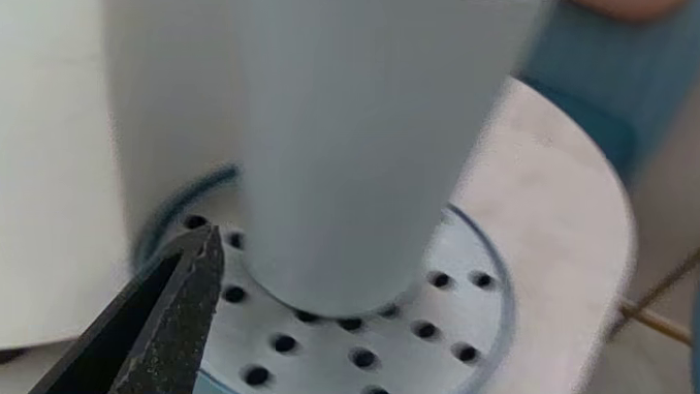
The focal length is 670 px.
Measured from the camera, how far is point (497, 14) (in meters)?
0.139

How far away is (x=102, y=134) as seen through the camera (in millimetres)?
186

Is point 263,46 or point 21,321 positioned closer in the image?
point 263,46

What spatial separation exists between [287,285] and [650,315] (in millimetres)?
1340

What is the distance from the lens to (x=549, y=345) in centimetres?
27.6

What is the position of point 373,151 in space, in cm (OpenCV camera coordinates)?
(0.6, -1.1, 16.3)

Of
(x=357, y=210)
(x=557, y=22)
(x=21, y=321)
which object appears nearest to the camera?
(x=357, y=210)

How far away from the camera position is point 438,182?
18.0 cm

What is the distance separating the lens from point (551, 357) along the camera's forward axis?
0.890 ft

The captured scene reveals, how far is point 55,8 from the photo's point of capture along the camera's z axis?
0.162 m

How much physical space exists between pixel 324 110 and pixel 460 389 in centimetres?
9.3

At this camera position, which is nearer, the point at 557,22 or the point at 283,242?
the point at 283,242

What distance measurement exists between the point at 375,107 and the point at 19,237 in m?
0.111

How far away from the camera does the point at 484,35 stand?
143 millimetres

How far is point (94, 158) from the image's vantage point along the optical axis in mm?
190

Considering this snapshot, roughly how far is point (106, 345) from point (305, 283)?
0.106 meters

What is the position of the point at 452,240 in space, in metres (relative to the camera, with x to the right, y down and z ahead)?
(0.038, 0.016, 0.246)
